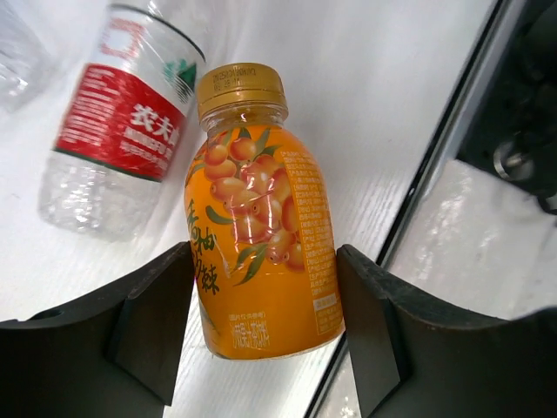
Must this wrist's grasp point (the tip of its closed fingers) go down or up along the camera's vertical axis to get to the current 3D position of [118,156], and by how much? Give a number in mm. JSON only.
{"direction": "up", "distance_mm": 48}

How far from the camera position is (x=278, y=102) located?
0.14m

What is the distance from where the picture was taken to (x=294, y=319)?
117 mm

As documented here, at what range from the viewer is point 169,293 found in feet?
0.38

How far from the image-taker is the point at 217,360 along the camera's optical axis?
229 millimetres

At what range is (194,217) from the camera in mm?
131

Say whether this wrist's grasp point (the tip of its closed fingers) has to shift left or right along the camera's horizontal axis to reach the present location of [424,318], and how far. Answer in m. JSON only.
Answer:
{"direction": "right", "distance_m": 0.035}

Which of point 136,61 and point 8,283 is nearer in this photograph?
point 136,61

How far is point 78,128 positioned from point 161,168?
49mm

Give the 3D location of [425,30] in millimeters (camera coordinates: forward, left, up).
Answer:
(256, -110, 140)

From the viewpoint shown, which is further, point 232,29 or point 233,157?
point 232,29

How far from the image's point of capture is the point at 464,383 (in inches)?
2.12

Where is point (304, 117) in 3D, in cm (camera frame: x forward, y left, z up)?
(24.8, -1.7, 7.1)

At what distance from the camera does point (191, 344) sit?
9.06 inches

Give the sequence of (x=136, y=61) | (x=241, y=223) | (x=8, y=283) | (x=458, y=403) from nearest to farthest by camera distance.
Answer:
(x=458, y=403) → (x=241, y=223) → (x=136, y=61) → (x=8, y=283)

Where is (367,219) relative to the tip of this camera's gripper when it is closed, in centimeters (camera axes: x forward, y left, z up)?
(9.1, -6.7, 1.3)

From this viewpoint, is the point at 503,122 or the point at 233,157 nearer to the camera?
the point at 233,157

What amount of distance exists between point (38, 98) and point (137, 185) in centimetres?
13.0

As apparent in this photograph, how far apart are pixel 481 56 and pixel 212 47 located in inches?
8.03

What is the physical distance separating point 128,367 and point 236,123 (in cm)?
9.3

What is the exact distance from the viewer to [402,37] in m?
0.26

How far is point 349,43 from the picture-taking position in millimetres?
255

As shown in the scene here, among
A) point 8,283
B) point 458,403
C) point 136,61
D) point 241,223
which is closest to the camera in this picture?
point 458,403

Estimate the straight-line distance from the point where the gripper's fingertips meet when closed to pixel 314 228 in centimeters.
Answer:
3.0

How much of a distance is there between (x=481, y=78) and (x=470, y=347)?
26.4 centimetres

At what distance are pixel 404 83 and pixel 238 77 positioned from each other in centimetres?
16.5

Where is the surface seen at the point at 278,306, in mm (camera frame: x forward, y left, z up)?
(117, 1, -32)
